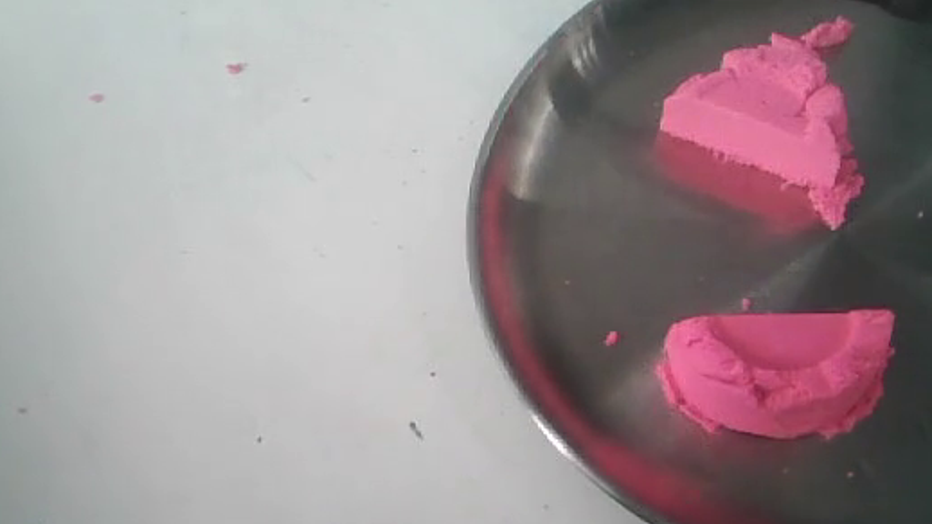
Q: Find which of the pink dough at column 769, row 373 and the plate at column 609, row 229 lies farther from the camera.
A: plate
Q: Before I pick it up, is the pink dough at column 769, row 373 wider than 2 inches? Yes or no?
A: no
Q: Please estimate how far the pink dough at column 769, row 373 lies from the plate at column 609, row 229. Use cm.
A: 8.6
